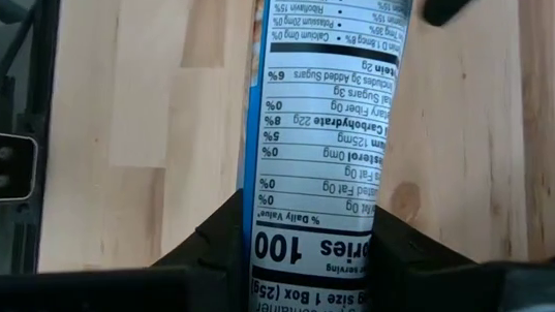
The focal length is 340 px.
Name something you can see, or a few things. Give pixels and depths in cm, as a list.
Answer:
- narrow nutrition panel [316, 217]: 7.0 cm

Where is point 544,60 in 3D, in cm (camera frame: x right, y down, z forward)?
(15.7, -5.6, 19.9)

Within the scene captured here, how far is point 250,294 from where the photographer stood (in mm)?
71

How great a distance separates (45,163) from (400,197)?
0.250m

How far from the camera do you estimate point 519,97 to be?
0.200 meters

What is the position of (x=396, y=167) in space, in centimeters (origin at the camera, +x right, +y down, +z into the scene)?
(7.2, 0.7, 20.7)

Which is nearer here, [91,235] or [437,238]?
[437,238]

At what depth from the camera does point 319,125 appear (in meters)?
0.072

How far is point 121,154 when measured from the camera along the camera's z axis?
0.767ft

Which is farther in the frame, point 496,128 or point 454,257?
point 496,128

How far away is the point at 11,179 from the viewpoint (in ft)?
0.701

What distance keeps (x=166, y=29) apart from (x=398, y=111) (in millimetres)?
169

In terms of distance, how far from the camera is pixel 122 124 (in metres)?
0.235

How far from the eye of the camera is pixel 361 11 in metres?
0.077

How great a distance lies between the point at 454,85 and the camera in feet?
0.673

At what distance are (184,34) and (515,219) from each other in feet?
0.786
